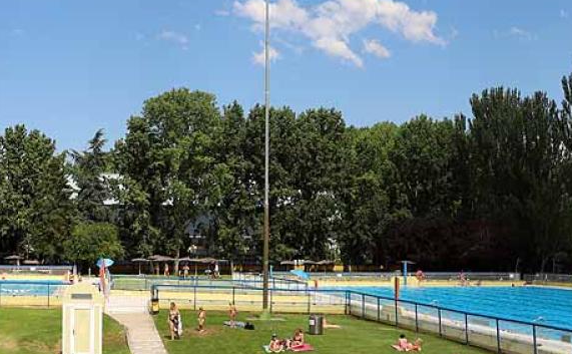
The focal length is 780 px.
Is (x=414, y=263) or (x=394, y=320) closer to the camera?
(x=394, y=320)

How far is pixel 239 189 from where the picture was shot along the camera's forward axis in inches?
3135

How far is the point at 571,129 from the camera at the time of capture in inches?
3052

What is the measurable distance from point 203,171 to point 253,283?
30.4 meters

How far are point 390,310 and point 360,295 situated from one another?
338 centimetres

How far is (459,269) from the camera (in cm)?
8009

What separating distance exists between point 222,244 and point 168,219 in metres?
6.06

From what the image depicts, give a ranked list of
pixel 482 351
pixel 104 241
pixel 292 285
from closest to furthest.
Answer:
pixel 482 351
pixel 292 285
pixel 104 241

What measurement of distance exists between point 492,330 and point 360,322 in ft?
31.3

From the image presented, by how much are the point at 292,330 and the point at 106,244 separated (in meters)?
41.7

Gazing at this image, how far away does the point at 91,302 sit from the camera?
28.8m

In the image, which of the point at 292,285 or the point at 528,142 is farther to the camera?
the point at 528,142

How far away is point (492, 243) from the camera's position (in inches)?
3101

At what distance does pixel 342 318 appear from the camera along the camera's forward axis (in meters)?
40.8

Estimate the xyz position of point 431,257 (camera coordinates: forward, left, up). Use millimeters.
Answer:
(79509, -14031, -7933)

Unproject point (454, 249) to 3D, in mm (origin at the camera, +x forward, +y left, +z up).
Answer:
(79128, -16132, -7081)

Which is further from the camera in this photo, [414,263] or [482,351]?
[414,263]

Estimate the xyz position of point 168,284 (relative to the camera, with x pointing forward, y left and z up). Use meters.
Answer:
(44.11, 6.73, -6.16)

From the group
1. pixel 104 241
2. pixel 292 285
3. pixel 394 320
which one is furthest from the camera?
pixel 104 241

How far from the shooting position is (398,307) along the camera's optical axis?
3731cm

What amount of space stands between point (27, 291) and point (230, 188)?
133 feet

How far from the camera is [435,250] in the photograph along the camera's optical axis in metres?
79.4

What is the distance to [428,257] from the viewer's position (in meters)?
79.6
